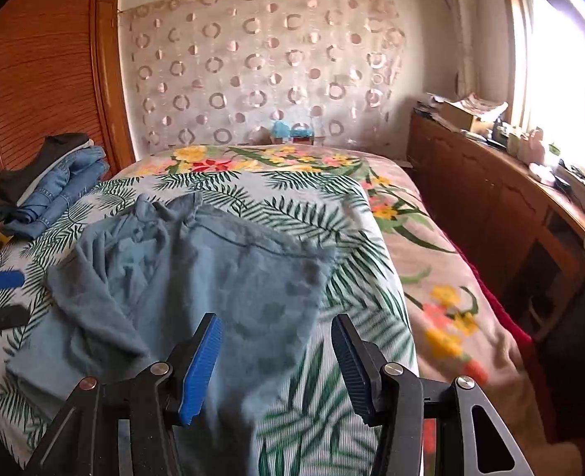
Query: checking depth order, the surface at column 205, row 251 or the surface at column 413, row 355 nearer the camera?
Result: the surface at column 413, row 355
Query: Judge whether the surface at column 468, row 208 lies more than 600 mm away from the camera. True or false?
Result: true
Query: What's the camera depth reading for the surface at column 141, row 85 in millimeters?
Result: Looks like 1666 mm.
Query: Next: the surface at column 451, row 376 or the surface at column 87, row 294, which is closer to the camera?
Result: Going with the surface at column 87, row 294.
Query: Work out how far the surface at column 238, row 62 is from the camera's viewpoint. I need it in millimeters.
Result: It's 1627 mm away.
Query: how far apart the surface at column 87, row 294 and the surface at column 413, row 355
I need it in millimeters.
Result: I'd say 281 mm.
